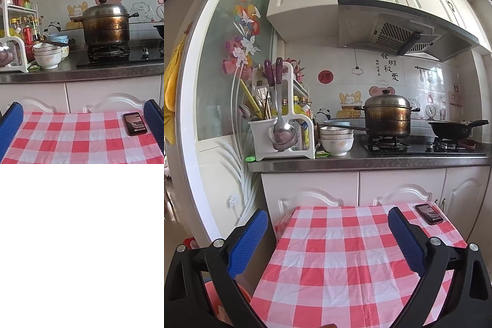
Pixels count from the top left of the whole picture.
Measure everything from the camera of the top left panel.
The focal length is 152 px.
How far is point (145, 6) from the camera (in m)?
1.006
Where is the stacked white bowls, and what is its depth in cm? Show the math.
Position in the image: (47, 54)
Opposite edges: (34, 56), (61, 56)
Size in the image = 61 − 34 = 27 px
Physical size ≈ 12.0 cm
Distance = focal length × physical size ÷ size in the image = 152 × 12.0 ÷ 27 = 67.6 cm
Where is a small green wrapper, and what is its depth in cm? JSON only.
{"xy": [33, 68], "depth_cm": 64.2}
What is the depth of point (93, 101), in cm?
63.9
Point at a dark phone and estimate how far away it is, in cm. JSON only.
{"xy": [135, 124], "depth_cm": 50.5}
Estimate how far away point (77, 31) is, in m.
1.105
